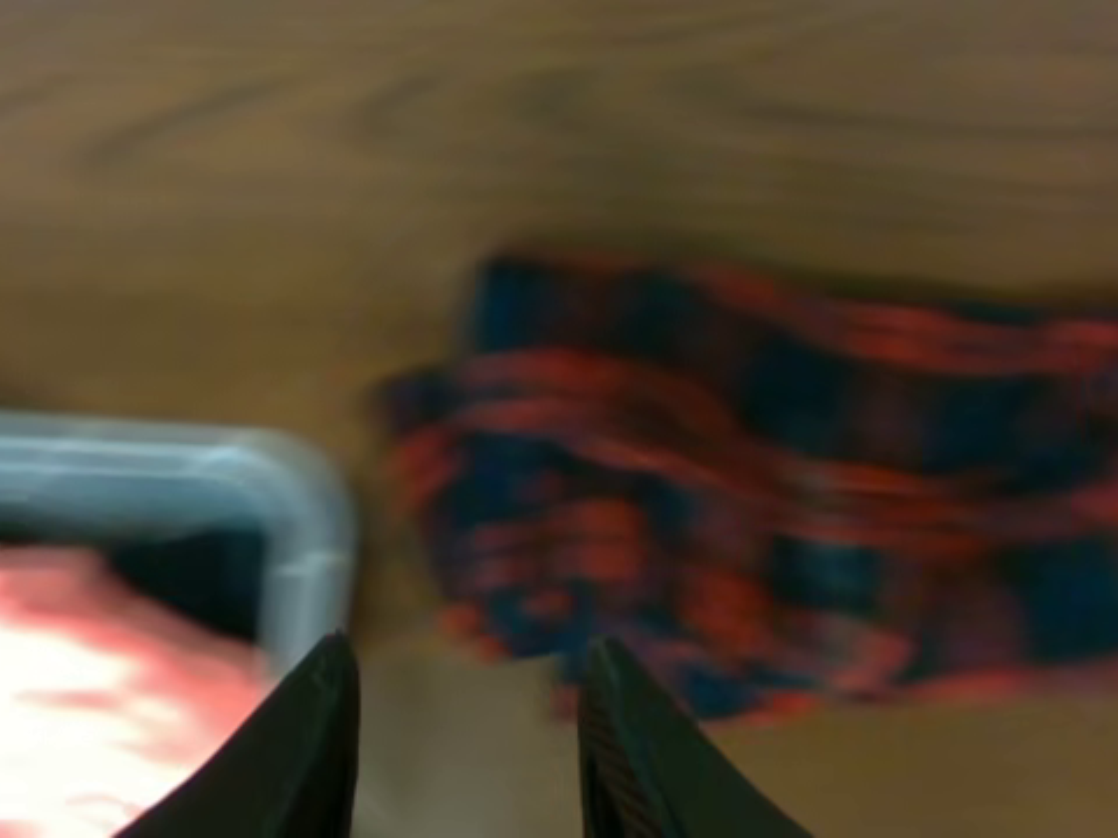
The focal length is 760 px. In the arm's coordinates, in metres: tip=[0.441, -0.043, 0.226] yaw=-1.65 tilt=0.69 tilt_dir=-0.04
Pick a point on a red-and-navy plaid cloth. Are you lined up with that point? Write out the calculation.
Red-and-navy plaid cloth: pixel (855, 496)
Where the gripper would land if lowered straight down: (483, 643)
Offset right in the picture ≈ 0.148 m
Offset up in the picture ≈ 0.058 m
Picture right, in the arm's axes = (cos(yaw), sin(yaw)) = (cos(-1.65), sin(-1.65)) = (-0.079, -0.997)
Picture up, in the arm's axes = (-sin(yaw), cos(yaw)) = (0.997, -0.079)
Move = offset right * picture right + offset up * picture up = 0.148 * (-0.079, -0.997) + 0.058 * (0.997, -0.079) = (0.046, -0.152) m
New position = tip + move = (0.441, -0.043) + (0.046, -0.152) = (0.487, -0.195) m
Distance to move = sqrt(0.046^2 + (-0.152)^2) = 0.159 m
Lined up (within 0.02 m)? 0.159 >= 0.02, so no
